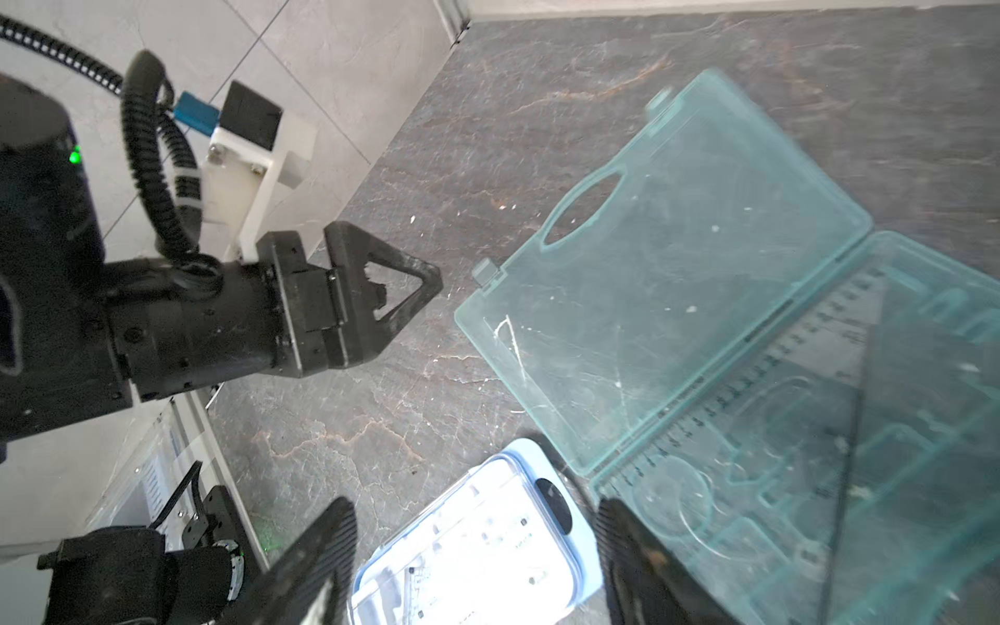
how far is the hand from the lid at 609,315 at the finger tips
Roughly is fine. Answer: 24cm
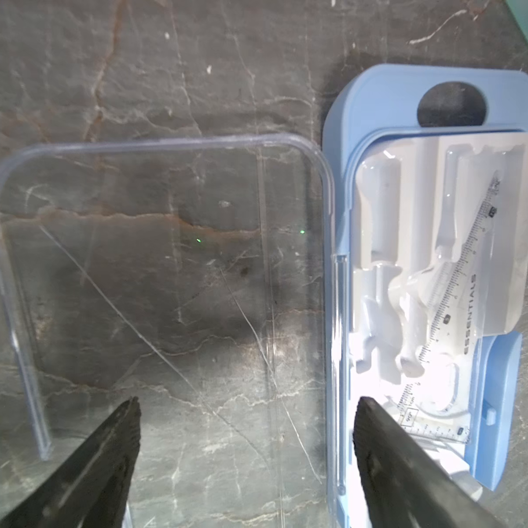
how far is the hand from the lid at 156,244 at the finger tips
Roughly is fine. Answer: 6cm
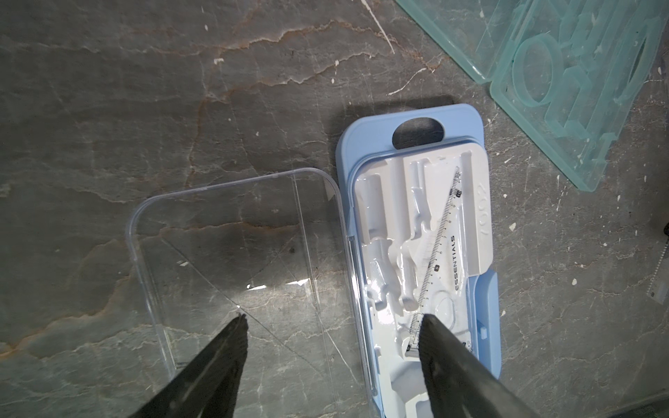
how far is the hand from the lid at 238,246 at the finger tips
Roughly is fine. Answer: 7cm
